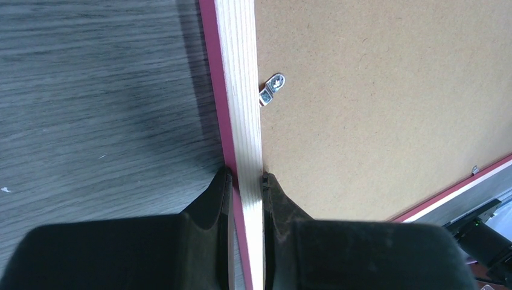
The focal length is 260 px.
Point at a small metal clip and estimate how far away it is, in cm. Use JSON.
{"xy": [274, 84], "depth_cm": 12.9}
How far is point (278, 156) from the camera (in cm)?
15.7
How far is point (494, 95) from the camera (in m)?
0.249
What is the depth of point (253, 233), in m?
0.175
